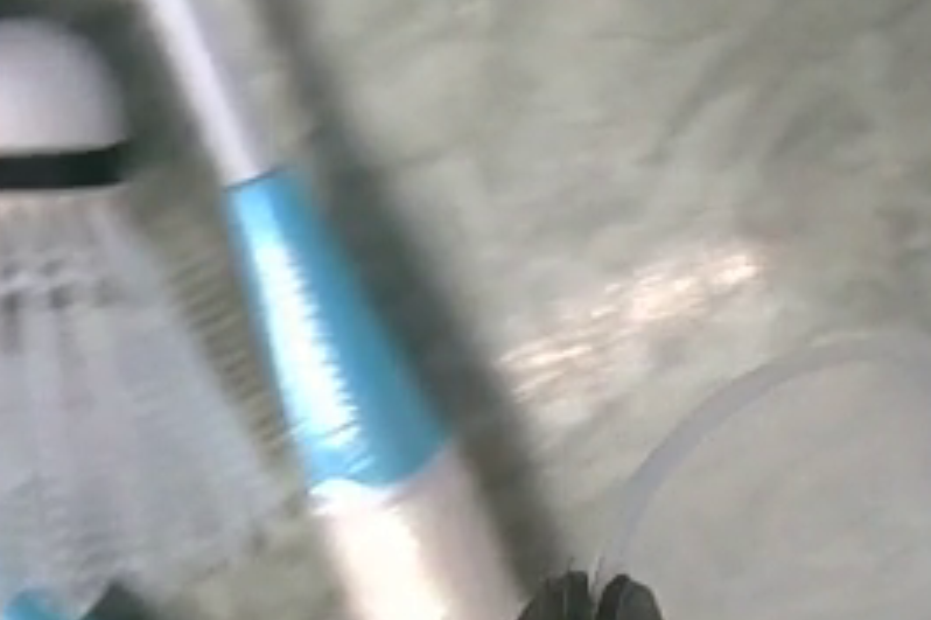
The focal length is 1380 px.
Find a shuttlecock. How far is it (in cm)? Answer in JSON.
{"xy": [54, 446], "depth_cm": 19.0}
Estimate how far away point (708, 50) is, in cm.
19.0
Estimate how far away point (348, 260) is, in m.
0.215
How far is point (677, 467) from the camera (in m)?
0.225
